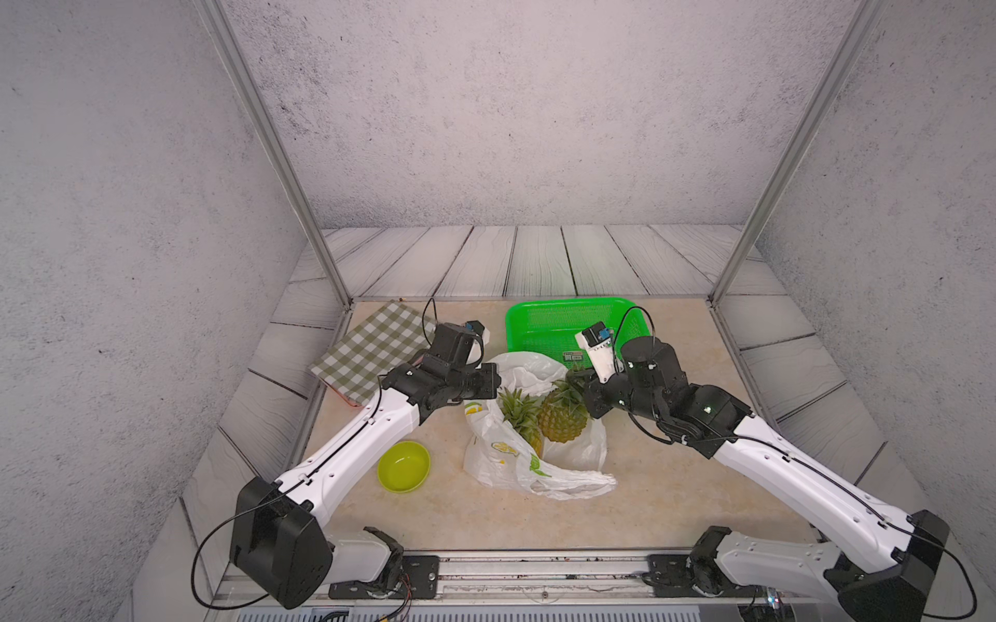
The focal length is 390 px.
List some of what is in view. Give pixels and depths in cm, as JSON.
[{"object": "aluminium base rail", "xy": [671, 575], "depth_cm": 74.5}]
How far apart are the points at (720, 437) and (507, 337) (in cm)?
61.5
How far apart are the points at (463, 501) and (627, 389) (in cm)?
46.8
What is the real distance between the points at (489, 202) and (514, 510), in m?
0.747
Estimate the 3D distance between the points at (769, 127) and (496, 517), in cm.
105.2
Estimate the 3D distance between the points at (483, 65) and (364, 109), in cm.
27.3
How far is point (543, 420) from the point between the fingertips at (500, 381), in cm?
11.8
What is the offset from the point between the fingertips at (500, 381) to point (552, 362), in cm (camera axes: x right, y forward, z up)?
11.4, 6.6, 3.2
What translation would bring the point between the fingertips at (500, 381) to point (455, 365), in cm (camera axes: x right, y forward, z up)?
-6.8, -17.7, 5.0
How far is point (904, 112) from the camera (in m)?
0.668
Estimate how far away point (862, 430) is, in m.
0.764
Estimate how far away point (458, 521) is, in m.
0.823
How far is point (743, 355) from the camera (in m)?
1.144
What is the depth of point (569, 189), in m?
1.003
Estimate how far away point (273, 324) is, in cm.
90.0
